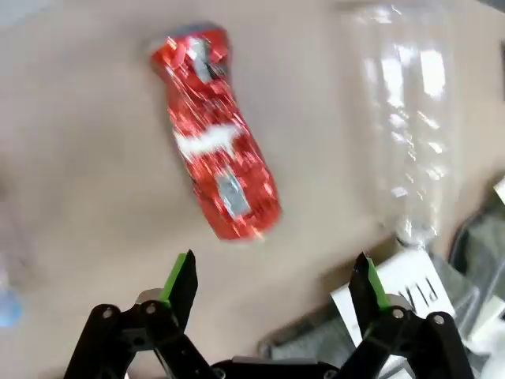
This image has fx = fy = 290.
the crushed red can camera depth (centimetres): 17.1
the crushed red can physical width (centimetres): 4.3
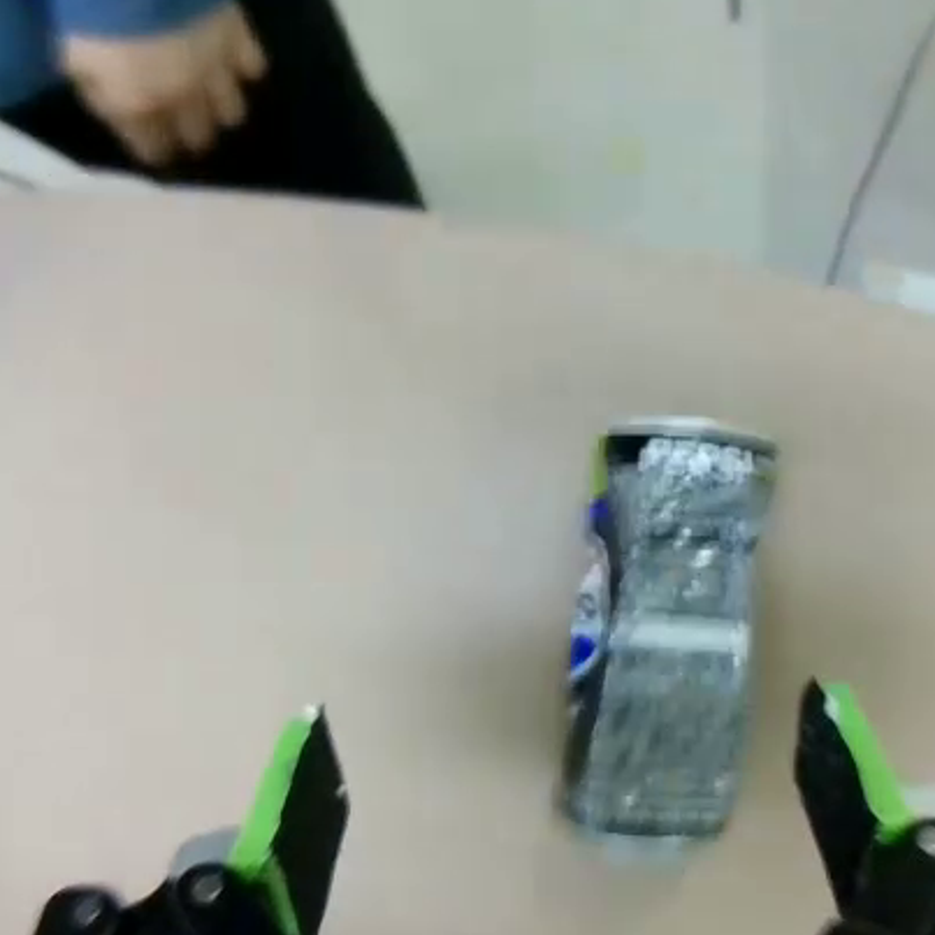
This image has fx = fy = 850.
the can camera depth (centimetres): 20.7
